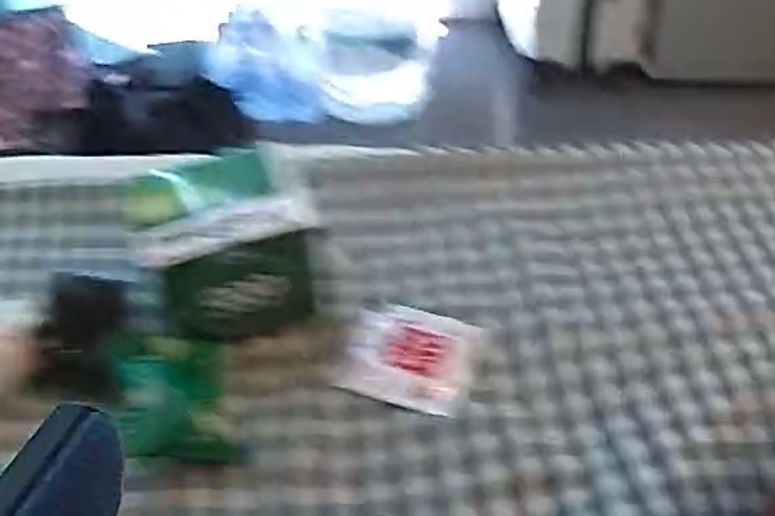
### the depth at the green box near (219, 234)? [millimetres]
406 mm from the camera.

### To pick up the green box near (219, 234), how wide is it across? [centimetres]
Close to 9.1 cm.

